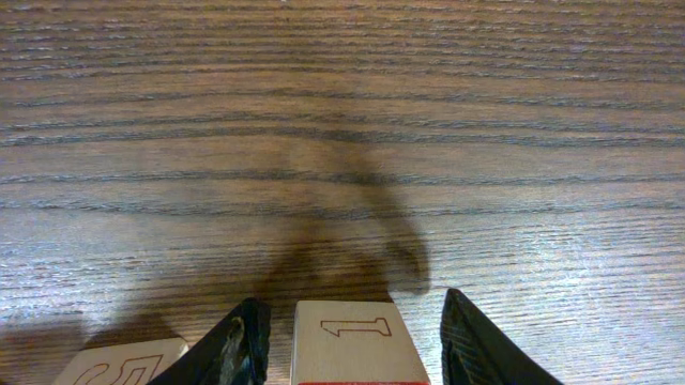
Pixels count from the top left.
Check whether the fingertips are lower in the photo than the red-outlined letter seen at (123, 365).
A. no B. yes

A. no

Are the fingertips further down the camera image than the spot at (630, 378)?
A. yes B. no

B. no

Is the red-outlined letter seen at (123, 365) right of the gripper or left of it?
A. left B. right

A. left

